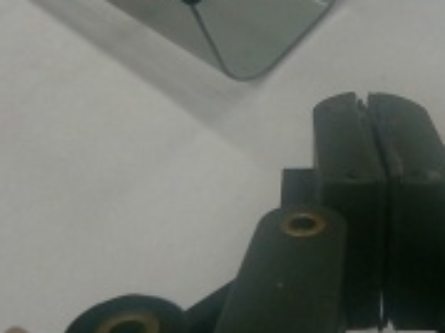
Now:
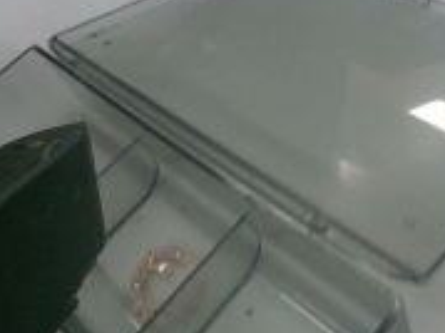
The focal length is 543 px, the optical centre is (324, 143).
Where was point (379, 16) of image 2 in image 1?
out of view
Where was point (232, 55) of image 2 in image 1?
out of view
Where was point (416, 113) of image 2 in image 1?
out of view
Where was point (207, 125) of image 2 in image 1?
out of view
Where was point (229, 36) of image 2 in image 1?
out of view
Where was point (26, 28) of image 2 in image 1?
out of view
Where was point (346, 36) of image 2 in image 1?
out of view
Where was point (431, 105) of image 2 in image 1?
out of view
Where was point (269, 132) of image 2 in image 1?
out of view
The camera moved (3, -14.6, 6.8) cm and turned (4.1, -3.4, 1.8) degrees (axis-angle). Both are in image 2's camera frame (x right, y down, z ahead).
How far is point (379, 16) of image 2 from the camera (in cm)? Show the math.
Same point in image 1: out of view, so can't triangulate
Depth ~ 24.4 cm
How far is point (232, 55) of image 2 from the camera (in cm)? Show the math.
Same point in image 1: out of view, so can't triangulate
Depth ~ 25.1 cm
